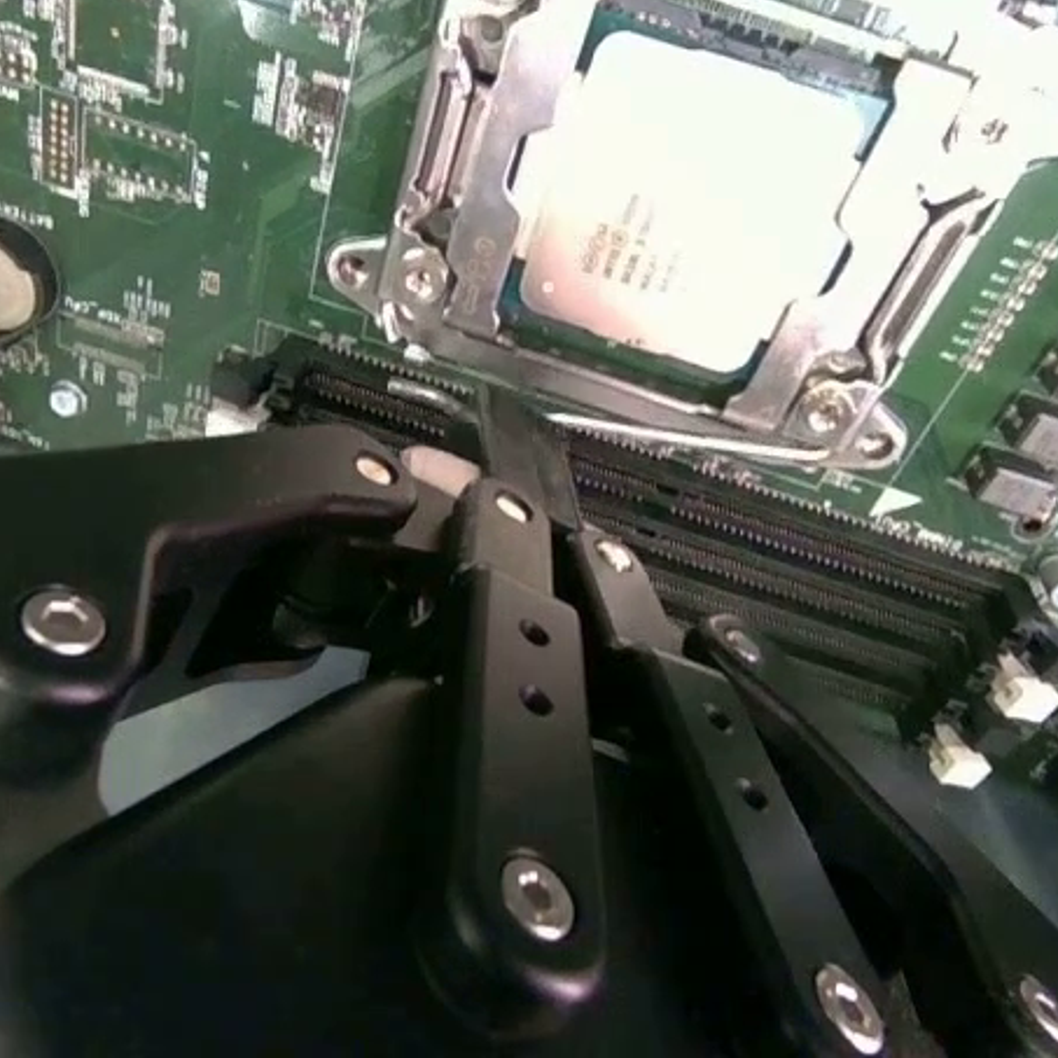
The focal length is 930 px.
From the camera's view, which of right or left makes the statement 'the socket lies to the ___ of the cpu' untrue? Answer in JSON.
=> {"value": "right"}
To help a person at the camera spot the cpu, should I tell them it's left or right of the socket? Answer in JSON.
=> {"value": "right"}
To keep a napkin apart from the metal retention bracket, which side of the photo, right or left, should it be placed on? Answer in JSON.
=> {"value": "left"}
